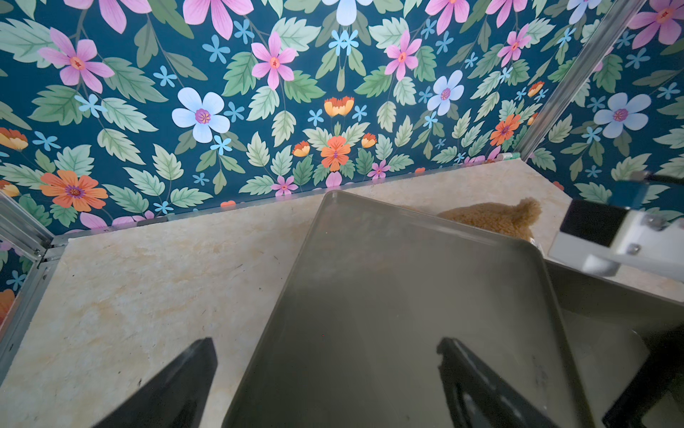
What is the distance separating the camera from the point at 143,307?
1.231 ft

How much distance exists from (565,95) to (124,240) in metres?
1.052

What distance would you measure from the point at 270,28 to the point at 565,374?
48.6 cm

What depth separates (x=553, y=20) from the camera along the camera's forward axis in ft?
1.616

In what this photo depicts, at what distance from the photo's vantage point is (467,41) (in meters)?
0.470

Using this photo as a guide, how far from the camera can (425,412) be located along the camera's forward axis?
0.136 metres

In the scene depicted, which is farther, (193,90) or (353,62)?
(353,62)

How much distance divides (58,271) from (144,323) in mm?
200

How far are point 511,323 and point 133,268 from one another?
53.6 centimetres

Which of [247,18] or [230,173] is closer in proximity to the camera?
[247,18]

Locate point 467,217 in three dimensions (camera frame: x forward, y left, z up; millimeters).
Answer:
(369, -212, -2)

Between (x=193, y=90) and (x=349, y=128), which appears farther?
(x=349, y=128)

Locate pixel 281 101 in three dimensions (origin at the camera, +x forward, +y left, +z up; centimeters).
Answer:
(44.1, 9.2, 19.7)

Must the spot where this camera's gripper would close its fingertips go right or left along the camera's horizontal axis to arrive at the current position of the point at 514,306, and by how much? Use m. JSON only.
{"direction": "right", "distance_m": 0.134}

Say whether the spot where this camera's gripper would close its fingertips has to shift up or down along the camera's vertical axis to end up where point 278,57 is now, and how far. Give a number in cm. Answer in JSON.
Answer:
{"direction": "up", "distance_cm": 29.4}

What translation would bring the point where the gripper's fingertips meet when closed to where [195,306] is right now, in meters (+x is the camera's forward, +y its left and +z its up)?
(0.284, 0.216, -0.085)

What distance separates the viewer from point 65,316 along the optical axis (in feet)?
1.183

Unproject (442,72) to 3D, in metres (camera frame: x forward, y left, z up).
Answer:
(0.497, -0.232, 0.279)

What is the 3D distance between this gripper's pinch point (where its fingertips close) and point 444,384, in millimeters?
47

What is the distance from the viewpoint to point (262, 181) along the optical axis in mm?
540

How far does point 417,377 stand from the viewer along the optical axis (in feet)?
0.469

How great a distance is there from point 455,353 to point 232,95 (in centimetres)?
45.5

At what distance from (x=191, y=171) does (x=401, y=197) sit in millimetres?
461

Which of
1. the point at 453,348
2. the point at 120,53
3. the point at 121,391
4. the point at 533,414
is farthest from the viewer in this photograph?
the point at 120,53

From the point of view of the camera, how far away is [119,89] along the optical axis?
0.354 m

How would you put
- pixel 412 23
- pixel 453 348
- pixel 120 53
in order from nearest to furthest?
pixel 453 348
pixel 120 53
pixel 412 23

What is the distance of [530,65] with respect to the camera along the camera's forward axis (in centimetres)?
54.9
